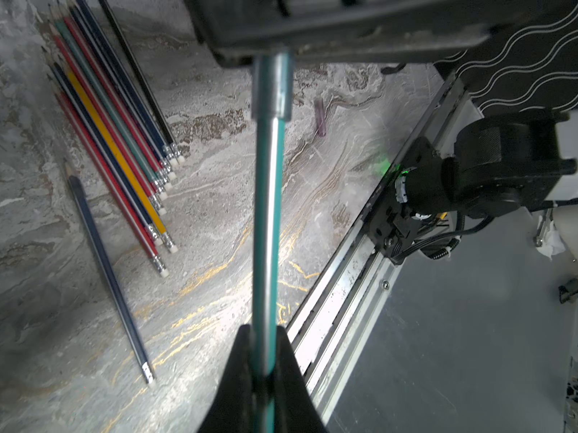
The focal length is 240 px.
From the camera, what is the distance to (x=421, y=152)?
0.392m

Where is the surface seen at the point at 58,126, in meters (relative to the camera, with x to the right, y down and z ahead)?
(-0.191, -0.070, 0.178)

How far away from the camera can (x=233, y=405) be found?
61mm

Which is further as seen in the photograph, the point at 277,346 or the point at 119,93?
the point at 119,93

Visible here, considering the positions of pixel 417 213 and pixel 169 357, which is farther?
pixel 417 213

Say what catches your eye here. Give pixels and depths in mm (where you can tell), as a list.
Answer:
- teal pencil (264, 224): 68 mm
- clear protective cover (271, 87)
- loose purplish cover (319, 116): 316 mm

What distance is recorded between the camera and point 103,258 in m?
0.183

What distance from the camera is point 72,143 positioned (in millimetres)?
182

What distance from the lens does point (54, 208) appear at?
17.1cm

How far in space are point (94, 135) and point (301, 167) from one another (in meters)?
0.206

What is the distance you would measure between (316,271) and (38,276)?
0.244 m

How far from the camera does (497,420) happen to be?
15.03 inches

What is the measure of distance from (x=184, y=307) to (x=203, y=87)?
0.676 ft

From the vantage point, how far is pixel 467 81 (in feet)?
1.636

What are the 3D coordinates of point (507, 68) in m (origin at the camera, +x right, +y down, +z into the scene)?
(0.379, -0.244, 0.455)

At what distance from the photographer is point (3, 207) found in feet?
0.514

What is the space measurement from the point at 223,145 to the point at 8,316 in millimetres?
208

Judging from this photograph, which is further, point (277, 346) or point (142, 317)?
point (142, 317)
